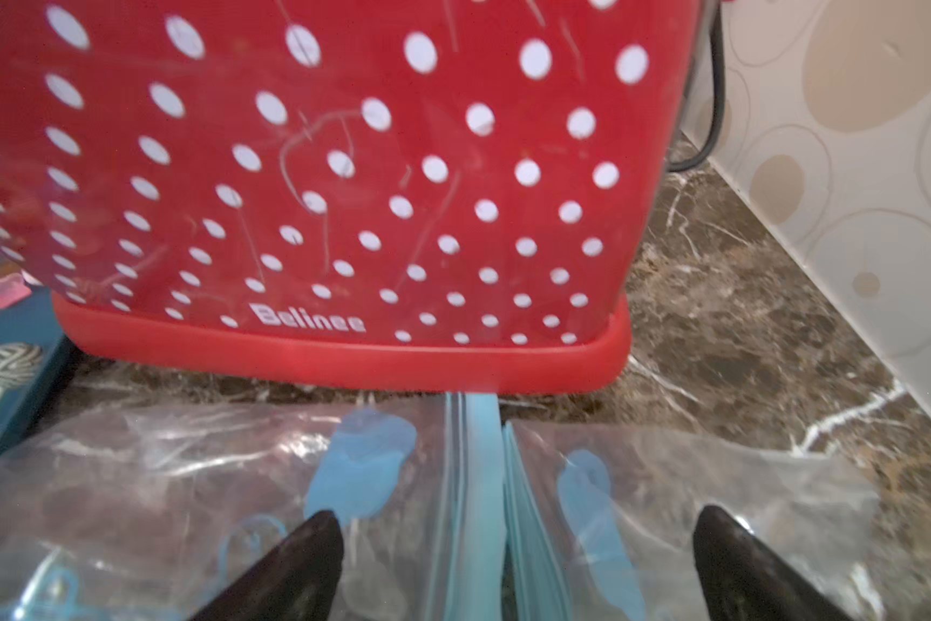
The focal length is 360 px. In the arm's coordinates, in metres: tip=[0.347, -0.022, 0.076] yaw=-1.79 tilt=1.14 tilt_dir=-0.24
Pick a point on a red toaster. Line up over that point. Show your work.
Red toaster: at (336, 196)
Where the gripper would land: (511, 564)
Gap right in the picture ≈ -0.053 m
Gap up in the picture ≈ 0.068 m
Picture right, in the arm's axes = (cos(yaw), sin(yaw)) = (cos(-1.79), sin(-1.79)) = (-0.217, -0.976)
Picture up, in the arm's axes = (-sin(yaw), cos(yaw)) = (0.976, -0.217)
Move = gap right × picture right + gap up × picture up = -0.053 × (-0.217, -0.976) + 0.068 × (0.976, -0.217) = (0.078, 0.037) m
Target = tip + move = (0.347, -0.022) + (0.078, 0.037) = (0.425, 0.015) m
Length of the move = √(0.078² + 0.037²) = 0.086 m
Lined up already (within 0.02 m)? 0.086 ≥ 0.02, so no
